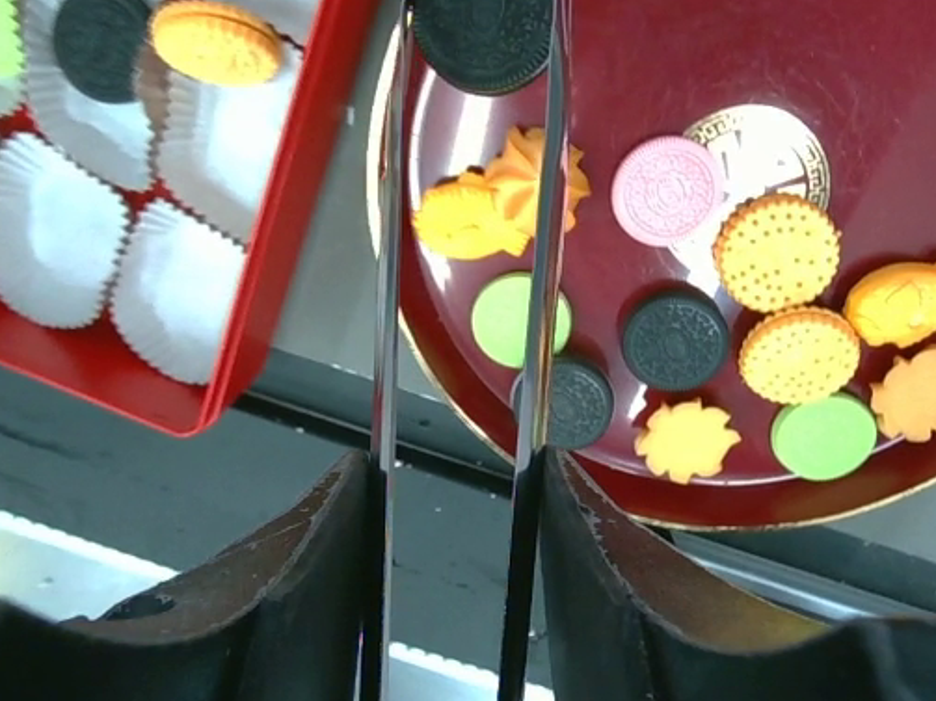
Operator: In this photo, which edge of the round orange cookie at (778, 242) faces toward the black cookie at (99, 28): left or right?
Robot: left
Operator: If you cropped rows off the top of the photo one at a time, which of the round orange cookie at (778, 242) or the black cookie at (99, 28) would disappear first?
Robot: the black cookie
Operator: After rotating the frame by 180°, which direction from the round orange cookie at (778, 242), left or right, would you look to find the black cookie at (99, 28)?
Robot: right
